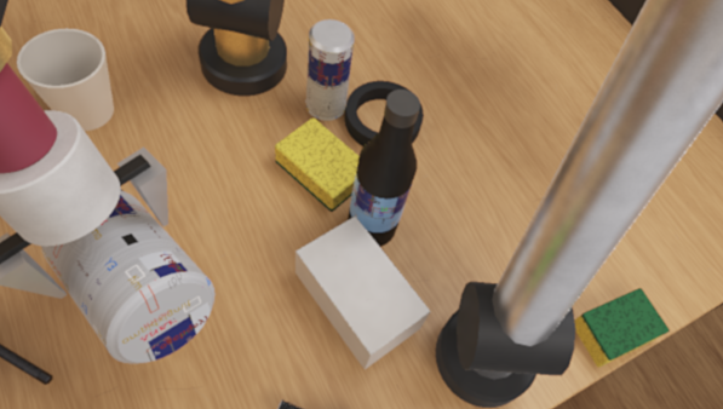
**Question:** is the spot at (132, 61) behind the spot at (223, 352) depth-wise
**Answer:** yep

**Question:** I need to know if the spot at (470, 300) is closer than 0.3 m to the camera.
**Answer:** nope

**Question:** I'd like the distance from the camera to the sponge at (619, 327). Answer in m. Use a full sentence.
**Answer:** The range from the camera to the sponge at (619, 327) is 0.632 m.

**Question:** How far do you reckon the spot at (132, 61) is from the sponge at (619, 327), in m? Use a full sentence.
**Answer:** The straight-line distance between the spot at (132, 61) and the sponge at (619, 327) is 0.693 m.

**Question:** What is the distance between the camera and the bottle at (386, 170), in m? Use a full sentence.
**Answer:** Seen from the camera, the bottle at (386, 170) lies at a depth of 0.555 m.

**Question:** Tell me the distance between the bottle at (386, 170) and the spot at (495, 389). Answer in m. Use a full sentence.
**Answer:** The actual distance between the bottle at (386, 170) and the spot at (495, 389) is close to 0.248 m.

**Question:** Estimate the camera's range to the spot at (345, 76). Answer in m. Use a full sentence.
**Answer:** From the viewpoint of this photo, the spot at (345, 76) is 0.708 m away.

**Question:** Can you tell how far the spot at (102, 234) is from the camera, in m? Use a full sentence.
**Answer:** The spot at (102, 234) lies at roughly 0.478 m from the camera.

